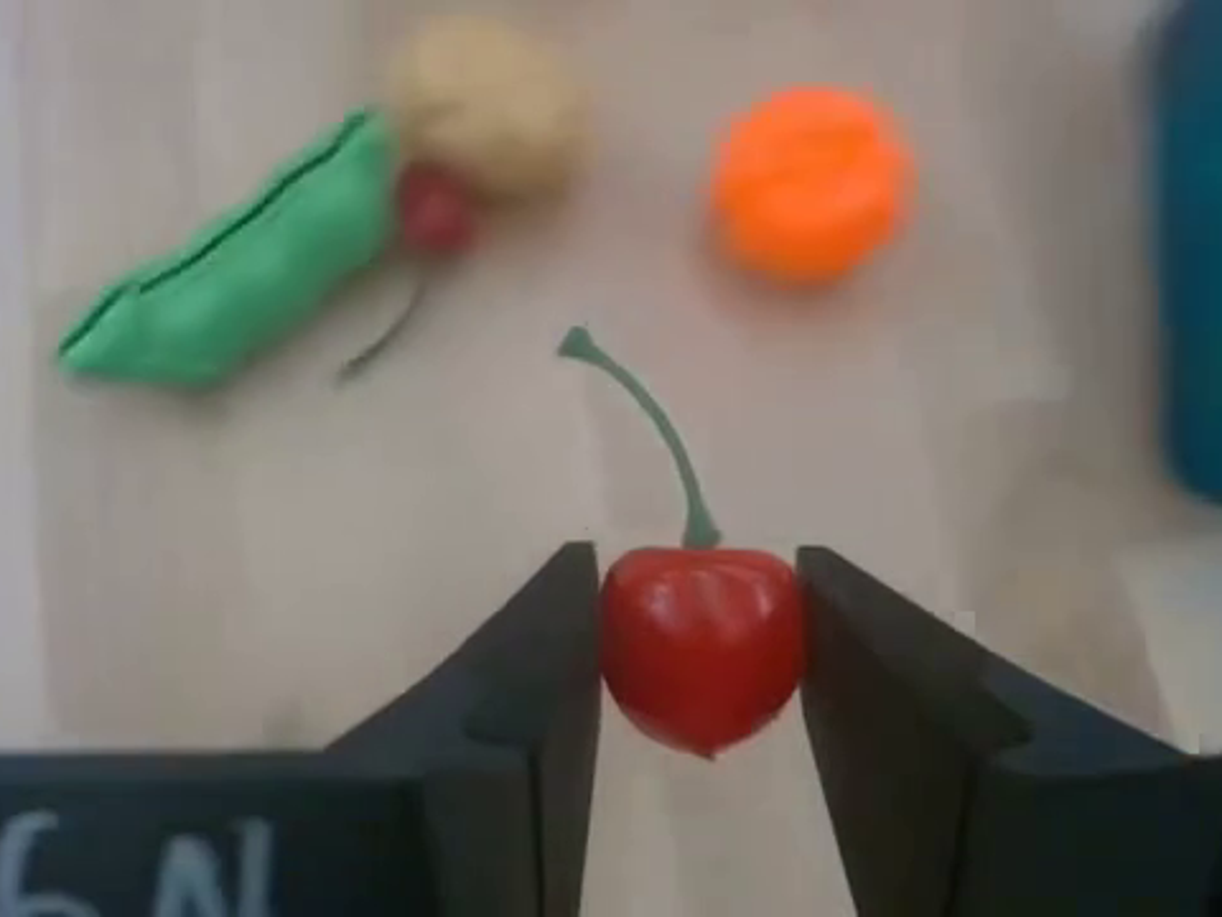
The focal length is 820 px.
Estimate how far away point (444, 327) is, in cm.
22.8
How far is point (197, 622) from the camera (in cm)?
20.4
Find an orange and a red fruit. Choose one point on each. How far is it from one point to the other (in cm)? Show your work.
Orange: pixel (813, 169), depth ≈ 20.8 cm
Red fruit: pixel (706, 607), depth ≈ 9.0 cm
Offset in the image plane ≈ 9.7 cm
Depth offset = 20.8 - 9.0 = 11.8 cm
Distance = √(offset in the image plane² + depth offset²) = √(9.7² + 11.8²) = 15.3 cm
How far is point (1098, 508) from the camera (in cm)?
23.6
